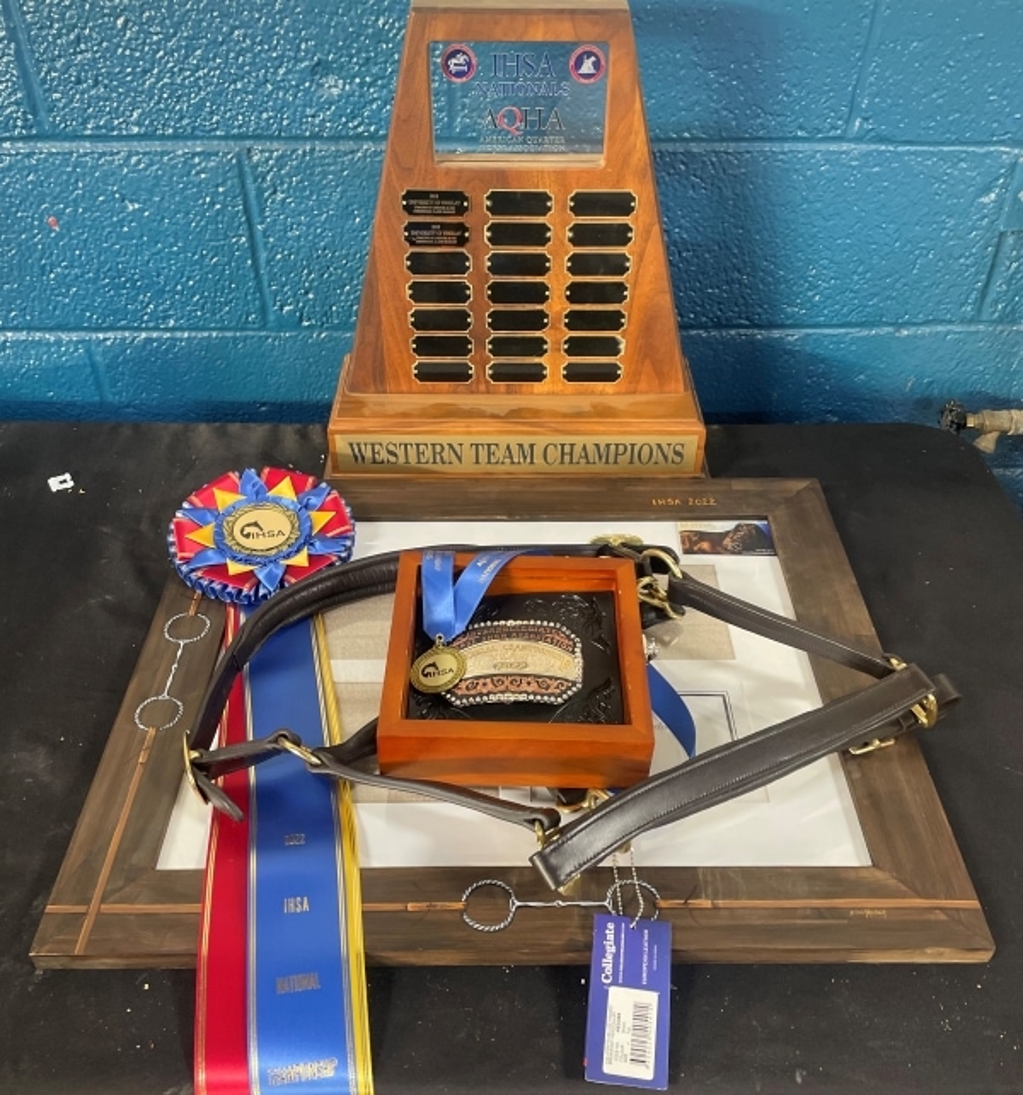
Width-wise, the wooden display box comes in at 18 cm.
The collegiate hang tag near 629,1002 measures 5 cm across.
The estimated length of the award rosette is 15 cm.
